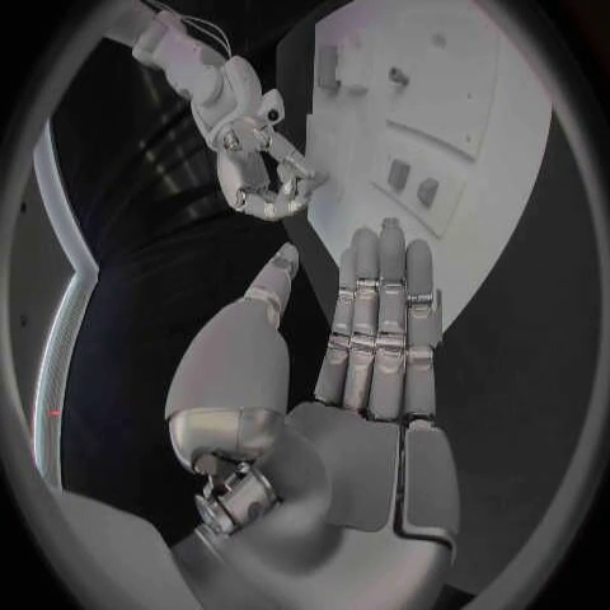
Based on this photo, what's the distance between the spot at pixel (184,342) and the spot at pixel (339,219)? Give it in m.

0.837 metres

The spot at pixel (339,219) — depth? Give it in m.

0.292 metres

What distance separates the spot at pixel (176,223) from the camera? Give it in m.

1.115 metres

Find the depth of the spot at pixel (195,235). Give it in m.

1.139 metres

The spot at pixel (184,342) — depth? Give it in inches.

28.4 inches

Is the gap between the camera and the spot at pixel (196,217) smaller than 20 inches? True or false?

False

